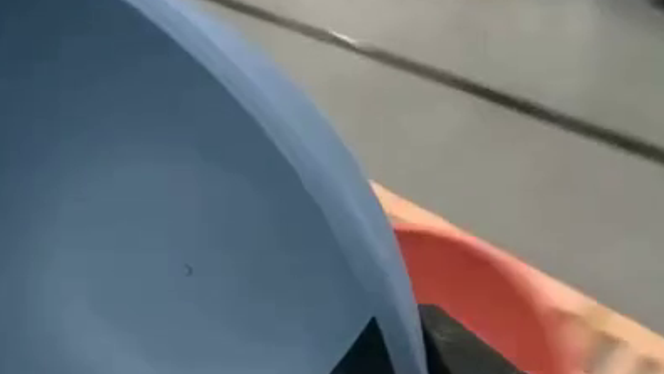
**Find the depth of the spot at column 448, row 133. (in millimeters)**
approximately 1919 millimeters

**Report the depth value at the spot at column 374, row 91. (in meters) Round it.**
approximately 2.14 meters

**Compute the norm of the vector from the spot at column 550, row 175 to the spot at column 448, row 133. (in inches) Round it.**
approximately 15 inches

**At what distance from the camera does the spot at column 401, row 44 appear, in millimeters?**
approximately 2337 millimeters

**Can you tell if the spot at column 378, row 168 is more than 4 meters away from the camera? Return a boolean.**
false

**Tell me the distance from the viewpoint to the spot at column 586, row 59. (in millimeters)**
approximately 2104 millimeters

